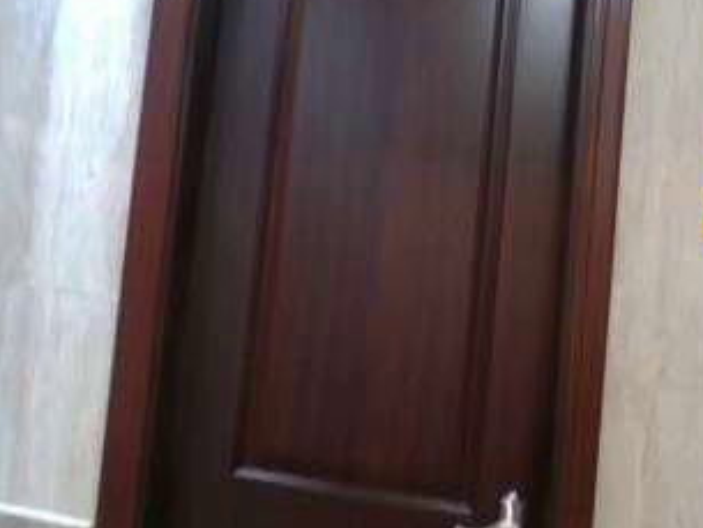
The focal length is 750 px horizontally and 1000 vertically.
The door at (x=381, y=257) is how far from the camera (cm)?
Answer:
Relative to the camera, the door at (x=381, y=257) sits at a depth of 140 cm.
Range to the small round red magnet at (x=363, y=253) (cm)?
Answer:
The camera can't see the small round red magnet from here.
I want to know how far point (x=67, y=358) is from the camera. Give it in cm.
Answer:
The distance from the camera to point (x=67, y=358) is 131 cm.
